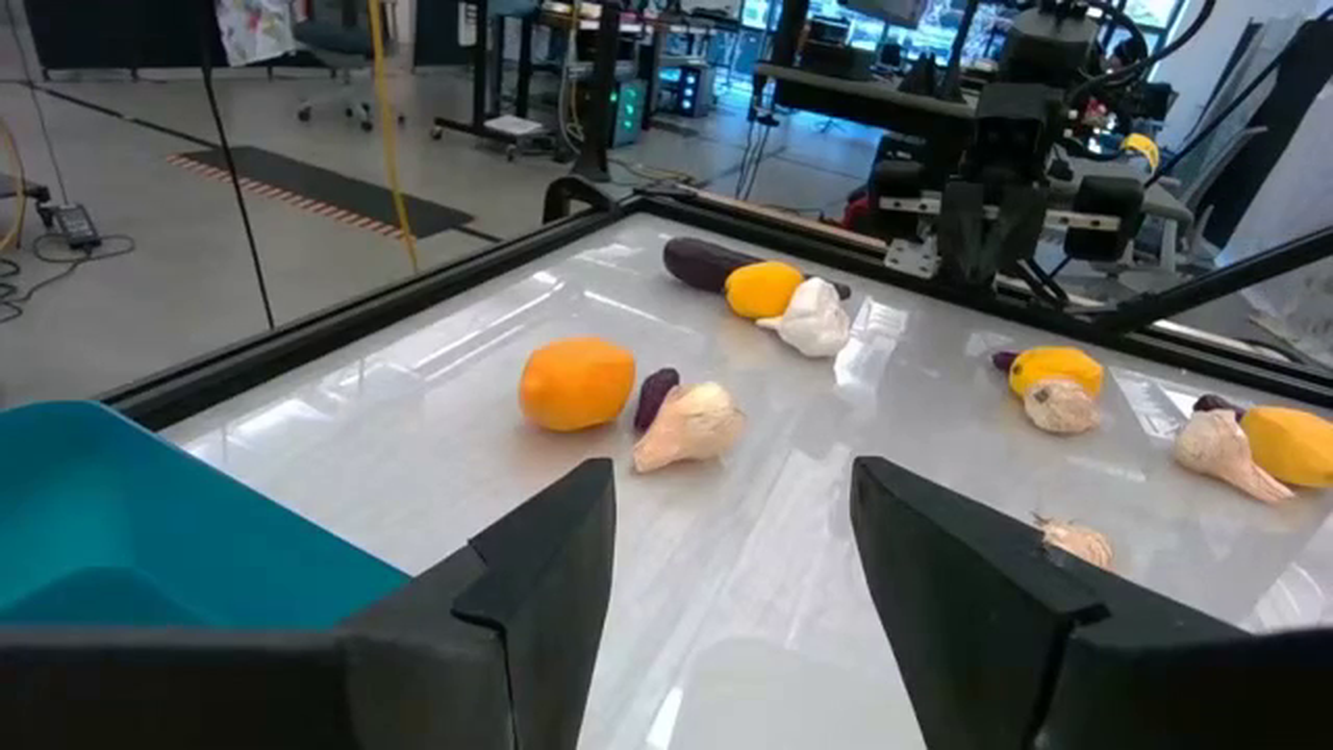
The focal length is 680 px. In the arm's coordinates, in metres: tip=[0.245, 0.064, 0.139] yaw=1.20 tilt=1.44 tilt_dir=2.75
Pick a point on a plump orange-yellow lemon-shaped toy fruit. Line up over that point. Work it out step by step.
Plump orange-yellow lemon-shaped toy fruit: at (575, 384)
Spot straight below the gripper: below the picture
Error right in the picture ~ -0.045 m
Error up in the picture ~ 0.228 m
Picture right, in the arm's axes = (cos(yaw), sin(yaw)) = (cos(1.20), sin(1.20)) = (0.362, 0.932)
Picture up, in the arm's axes = (-sin(yaw), cos(yaw)) = (-0.932, 0.362)
Move = error right * picture right + error up * picture up = -0.045 * (0.362, 0.932) + 0.228 * (-0.932, 0.362) = (-0.229, 0.041) m
New position = tip + move = (0.245, 0.064) + (-0.229, 0.041) = (0.016, 0.105) m
Length of the move = sqrt((-0.229)**2 + 0.041**2) = 0.233 m
Lined up before the move (within 0.02 m)? 0.233 >= 0.02, so no
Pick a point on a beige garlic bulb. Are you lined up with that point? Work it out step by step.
Beige garlic bulb: at (1063, 413)
Spot straight below the gripper: below the picture
Error right in the picture ~ 0.285 m
Error up in the picture ~ 0.320 m
Picture right, in the arm's axes = (cos(yaw), sin(yaw)) = (cos(1.20), sin(1.20)) = (0.362, 0.932)
Picture up, in the arm's axes = (-sin(yaw), cos(yaw)) = (-0.932, 0.362)
Move = error right * picture right + error up * picture up = 0.285 * (0.362, 0.932) + 0.320 * (-0.932, 0.362) = (-0.195, 0.381) m
New position = tip + move = (0.245, 0.064) + (-0.195, 0.381) = (0.050, 0.445) m
Length of the move = sqrt((-0.195)**2 + 0.381**2) = 0.428 m
Lined up (within 0.02 m)? 0.428 >= 0.02, so no
